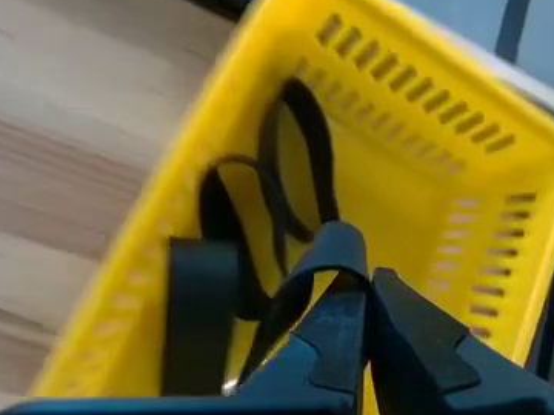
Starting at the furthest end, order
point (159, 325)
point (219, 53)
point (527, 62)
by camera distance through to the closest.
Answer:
point (527, 62), point (219, 53), point (159, 325)

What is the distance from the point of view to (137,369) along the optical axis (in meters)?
0.159

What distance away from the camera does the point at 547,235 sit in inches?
5.89

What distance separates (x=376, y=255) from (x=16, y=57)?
0.455 feet

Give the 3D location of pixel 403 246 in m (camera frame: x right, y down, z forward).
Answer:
(0.049, 0.015, 0.189)

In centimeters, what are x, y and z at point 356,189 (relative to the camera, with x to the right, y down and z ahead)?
(3.0, -0.7, 18.7)

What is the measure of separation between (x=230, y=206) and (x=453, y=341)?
112mm

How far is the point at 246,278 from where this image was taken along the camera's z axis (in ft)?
0.557

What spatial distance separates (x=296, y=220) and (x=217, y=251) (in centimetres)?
3.9

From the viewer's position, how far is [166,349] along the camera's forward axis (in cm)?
14.6

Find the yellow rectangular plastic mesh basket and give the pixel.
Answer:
[468,191]

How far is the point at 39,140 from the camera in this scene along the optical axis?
0.540 feet

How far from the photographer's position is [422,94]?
0.158 metres

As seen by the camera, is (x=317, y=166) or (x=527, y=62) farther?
(x=527, y=62)

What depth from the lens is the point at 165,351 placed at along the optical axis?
147 millimetres

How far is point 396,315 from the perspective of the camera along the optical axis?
0.079 m

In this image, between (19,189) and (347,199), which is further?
(347,199)

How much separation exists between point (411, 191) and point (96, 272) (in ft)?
0.383
